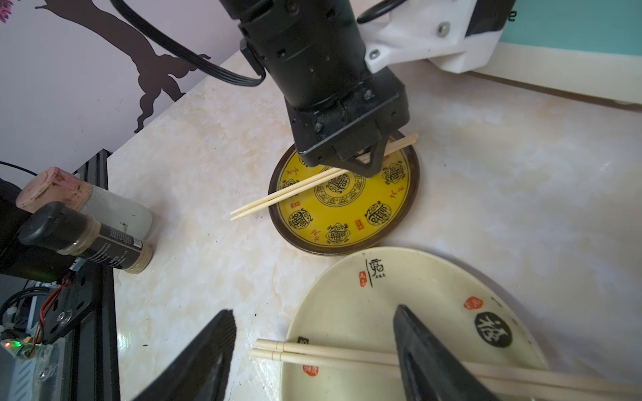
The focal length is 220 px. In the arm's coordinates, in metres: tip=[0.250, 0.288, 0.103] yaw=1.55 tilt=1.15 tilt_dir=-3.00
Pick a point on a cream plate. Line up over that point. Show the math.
Cream plate: at (382, 277)
Going straight down, the gripper lands at: (354, 344)
Error right in the picture ≈ 0.026 m
Error up in the picture ≈ 0.040 m
Picture right, in the arm's axes = (cos(yaw), sin(yaw)) = (cos(1.55), sin(1.55)) = (0.021, 1.000)
Picture up, in the arm's axes = (-sin(yaw), cos(yaw)) = (-1.000, 0.021)
Move = error right * picture right + error up * picture up = 0.026 * (0.021, 1.000) + 0.040 * (-1.000, 0.021) = (-0.039, 0.027) m
New position = tip + move = (0.250, 0.288) + (-0.039, 0.027) = (0.211, 0.315) m
Length of the move = sqrt((-0.039)^2 + 0.027^2) = 0.047 m
Lined up already (within 0.02 m)? 0.047 >= 0.02, so no
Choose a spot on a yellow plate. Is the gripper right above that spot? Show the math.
Yellow plate: at (344, 215)
Going straight down, the gripper lands at: (354, 344)
Error right in the picture ≈ 0.001 m
Error up in the picture ≈ 0.098 m
Picture right, in the arm's axes = (cos(yaw), sin(yaw)) = (cos(1.55), sin(1.55)) = (0.021, 1.000)
Picture up, in the arm's axes = (-sin(yaw), cos(yaw)) = (-1.000, 0.021)
Move = error right * picture right + error up * picture up = 0.001 * (0.021, 1.000) + 0.098 * (-1.000, 0.021) = (-0.098, 0.003) m
New position = tip + move = (0.250, 0.288) + (-0.098, 0.003) = (0.152, 0.291) m
Length of the move = sqrt((-0.098)^2 + 0.003^2) = 0.098 m
Lined up (within 0.02 m)? 0.098 >= 0.02, so no
